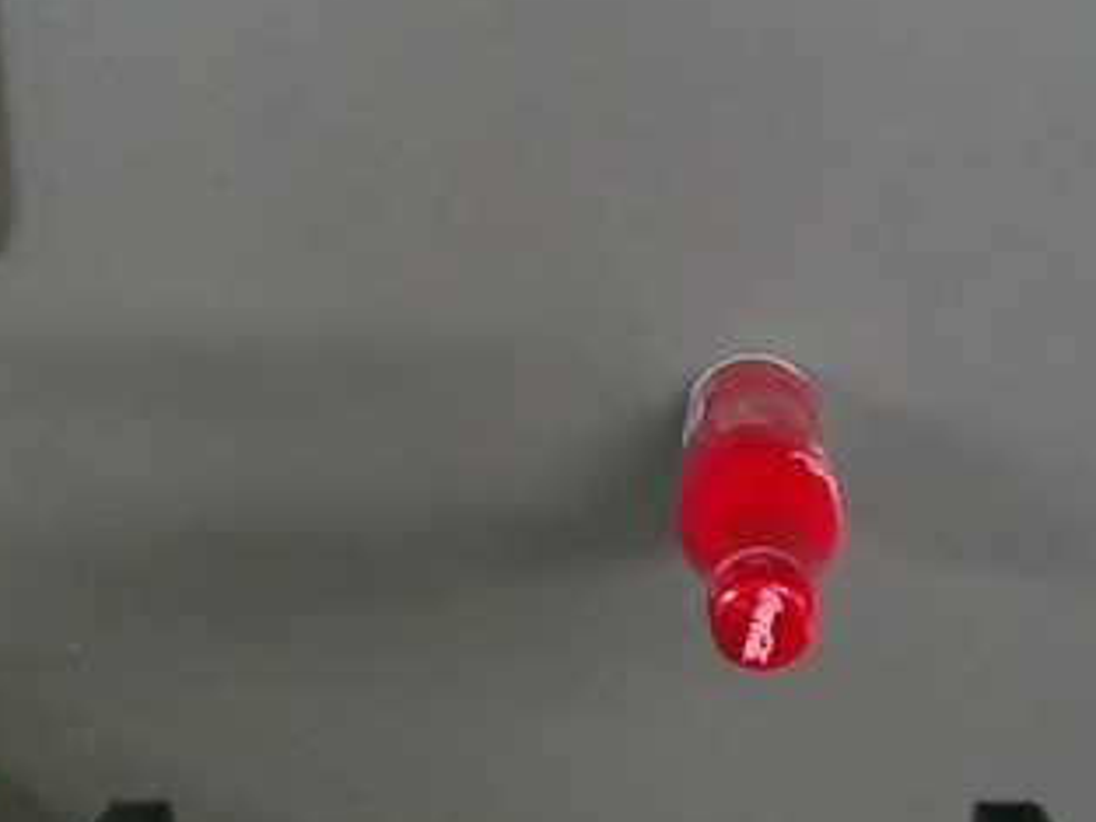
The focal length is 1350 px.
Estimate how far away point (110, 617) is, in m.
0.572
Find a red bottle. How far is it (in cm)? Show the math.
Pixel: (754, 512)
Endpoints: (677, 514), (838, 514)
Span in pixels = 838 - 677 = 161 px
Real span ≈ 4.9 cm
Distance from the camera = focal length · real span / span in pixels = 1350 · 4.9 / 161 = 41.1 cm
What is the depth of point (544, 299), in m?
0.526
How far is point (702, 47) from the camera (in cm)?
49.9
